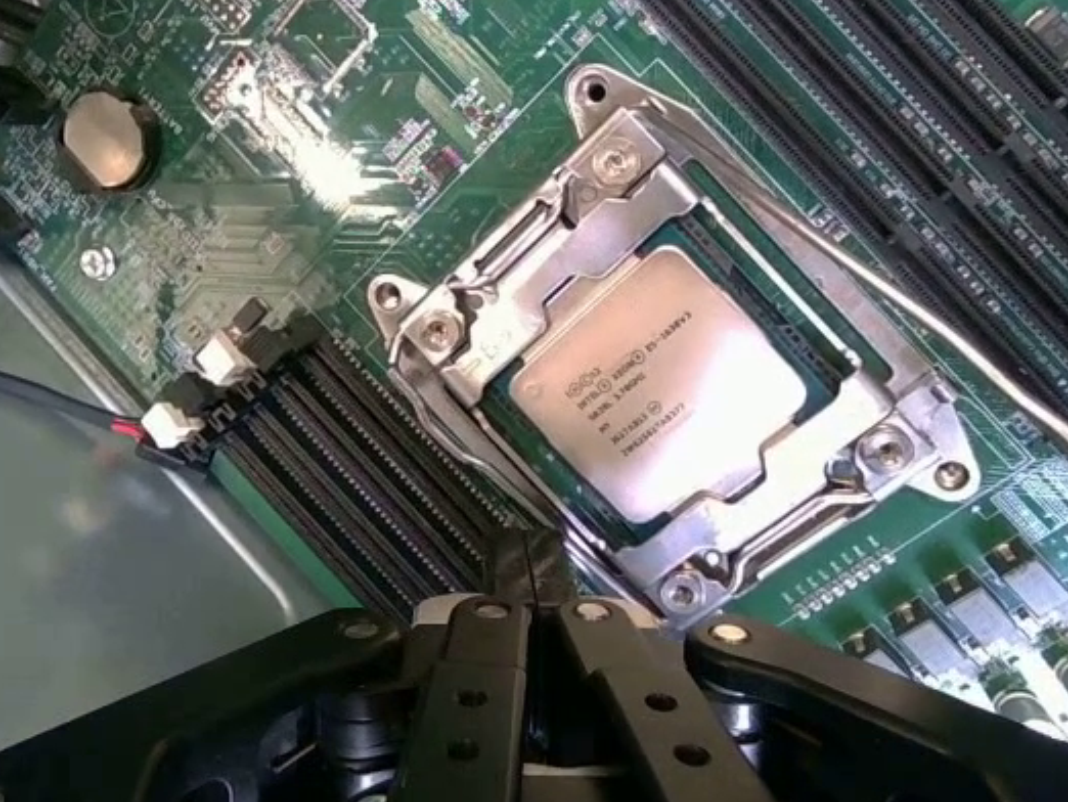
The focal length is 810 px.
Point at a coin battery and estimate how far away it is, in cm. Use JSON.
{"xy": [107, 142], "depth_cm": 16.9}
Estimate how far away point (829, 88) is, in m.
0.133
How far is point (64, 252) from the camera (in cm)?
18.3
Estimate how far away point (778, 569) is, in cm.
15.4
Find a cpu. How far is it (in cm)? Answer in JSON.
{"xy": [680, 379], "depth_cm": 14.5}
